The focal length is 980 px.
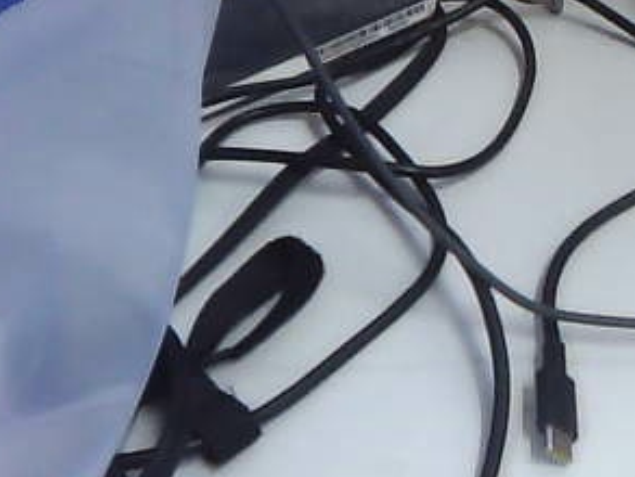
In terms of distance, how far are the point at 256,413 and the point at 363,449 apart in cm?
2.9

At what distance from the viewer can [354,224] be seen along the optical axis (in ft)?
0.981

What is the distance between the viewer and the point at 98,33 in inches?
12.00

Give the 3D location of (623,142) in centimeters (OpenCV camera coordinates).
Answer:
(9.8, -3.1, 30.7)

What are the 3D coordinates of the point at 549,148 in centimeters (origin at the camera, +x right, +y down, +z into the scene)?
(7.4, -2.9, 31.0)

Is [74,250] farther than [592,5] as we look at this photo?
No

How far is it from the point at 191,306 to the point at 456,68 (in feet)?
0.441

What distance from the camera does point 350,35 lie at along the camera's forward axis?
0.350 metres

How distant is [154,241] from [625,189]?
0.138 m

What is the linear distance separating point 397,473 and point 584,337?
6.2 centimetres

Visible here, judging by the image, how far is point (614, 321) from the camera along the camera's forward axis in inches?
9.79

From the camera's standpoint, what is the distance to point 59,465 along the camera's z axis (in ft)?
0.746

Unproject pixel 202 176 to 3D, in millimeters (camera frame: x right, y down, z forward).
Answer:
(-36, -20, 327)

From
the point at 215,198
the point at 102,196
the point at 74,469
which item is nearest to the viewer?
the point at 74,469

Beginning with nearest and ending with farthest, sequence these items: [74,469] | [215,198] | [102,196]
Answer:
1. [74,469]
2. [102,196]
3. [215,198]

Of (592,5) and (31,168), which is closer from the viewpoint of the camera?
(31,168)

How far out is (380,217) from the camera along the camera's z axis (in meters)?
0.300

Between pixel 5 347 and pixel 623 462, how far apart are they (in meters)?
0.151

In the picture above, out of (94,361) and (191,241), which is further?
(191,241)

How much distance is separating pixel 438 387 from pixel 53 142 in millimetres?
122

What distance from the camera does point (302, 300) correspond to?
275mm

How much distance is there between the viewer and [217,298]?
0.909 ft

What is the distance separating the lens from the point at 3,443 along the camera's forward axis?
23.3 centimetres
